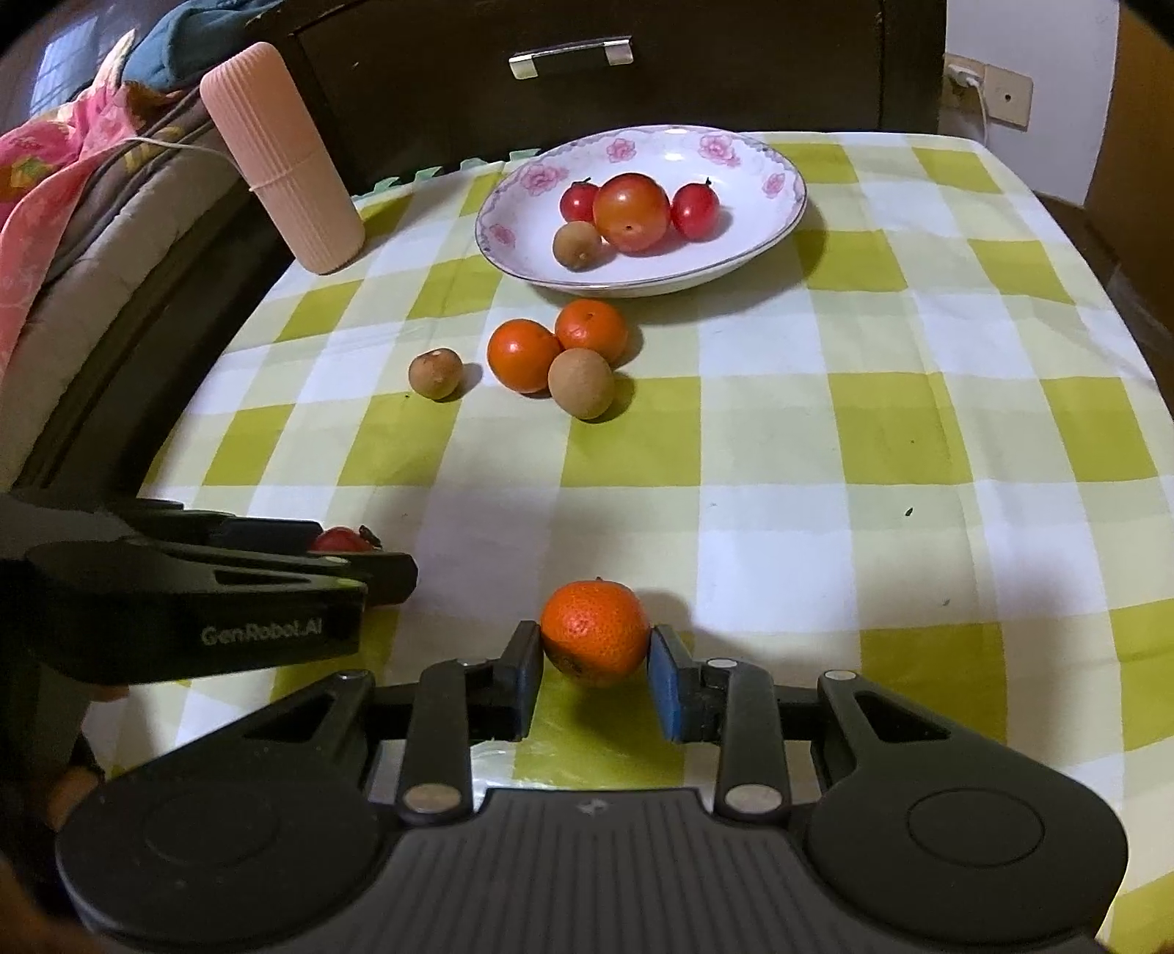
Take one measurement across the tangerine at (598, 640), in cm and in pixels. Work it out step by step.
Physical span ~ 2.8 cm
Endpoints: (573, 582), (617, 682)
Span in the image = sqrt((617 - 573)**2 + (682 - 582)**2) = 109 px
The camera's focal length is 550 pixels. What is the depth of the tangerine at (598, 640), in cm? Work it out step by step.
Depth = focal length * physical span / span in the image = 550 * 2.8 / 109 = 14.1 cm
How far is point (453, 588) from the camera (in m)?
0.20
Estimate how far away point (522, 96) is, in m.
0.33
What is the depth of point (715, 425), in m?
0.21
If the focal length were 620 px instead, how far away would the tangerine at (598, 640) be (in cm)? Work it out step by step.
Depth = focal length * physical span / span in the image = 620 * 2.8 / 109 = 15.9 cm
